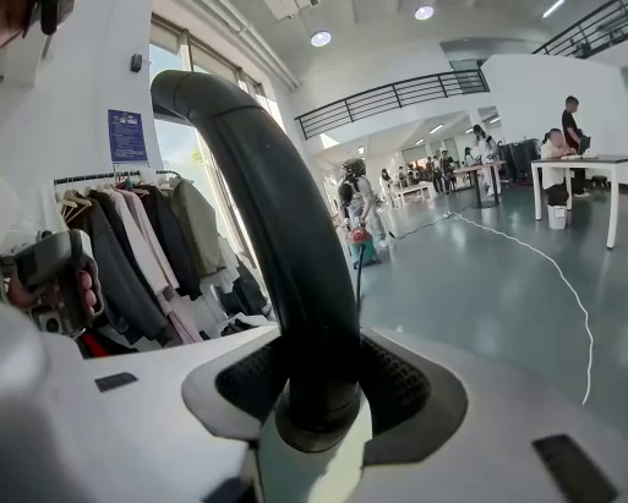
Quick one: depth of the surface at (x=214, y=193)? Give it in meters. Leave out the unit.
2.17
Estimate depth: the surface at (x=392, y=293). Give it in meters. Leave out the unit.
1.52
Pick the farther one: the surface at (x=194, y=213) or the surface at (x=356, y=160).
surface at (x=356, y=160)
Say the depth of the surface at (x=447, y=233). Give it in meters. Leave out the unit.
2.18
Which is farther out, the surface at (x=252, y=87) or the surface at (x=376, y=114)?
surface at (x=376, y=114)
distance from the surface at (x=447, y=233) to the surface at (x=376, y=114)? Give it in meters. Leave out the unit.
4.21
